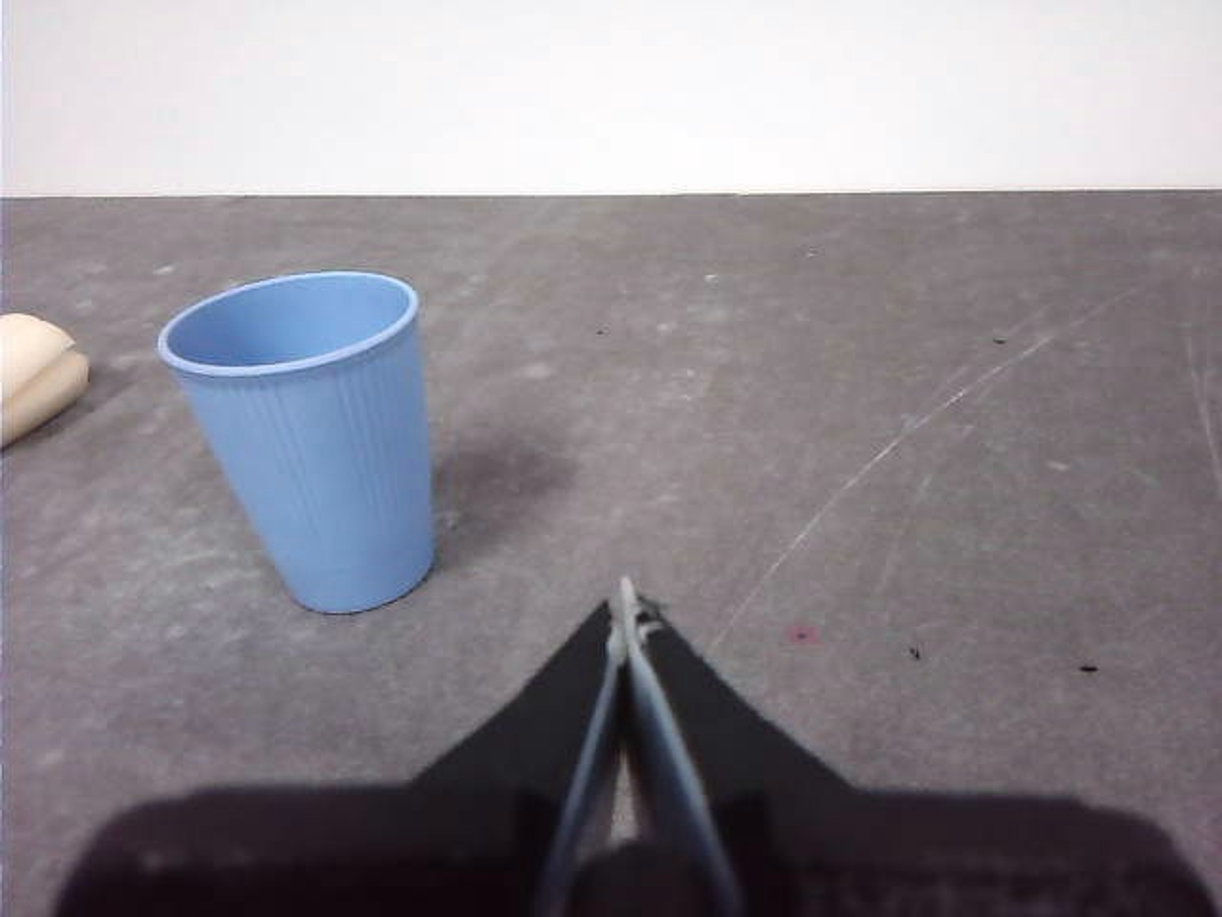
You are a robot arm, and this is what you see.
### Tell me how wide the cup at [298, 373] is.
6.8 centimetres

### Can u tell how long the cup at [298, 373] is
12.0 centimetres

